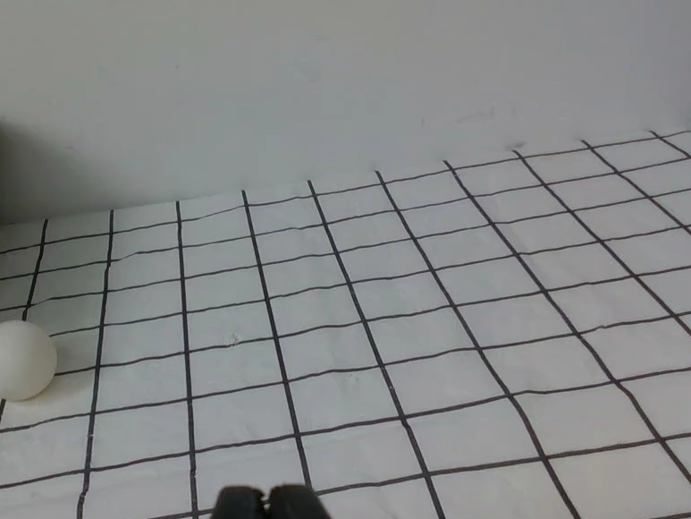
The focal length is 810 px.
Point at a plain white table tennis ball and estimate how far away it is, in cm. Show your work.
Location: (13, 356)
Endpoints: (15, 320), (15, 400)
Span in the image = 400 - 320 = 80 px
Physical span ≈ 4.0 cm
Depth = focal length * physical span / span in the image = 810 * 4.0 / 80 = 40.5 cm
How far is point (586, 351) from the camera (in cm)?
38.5
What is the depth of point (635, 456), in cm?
32.6
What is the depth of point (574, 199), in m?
0.509
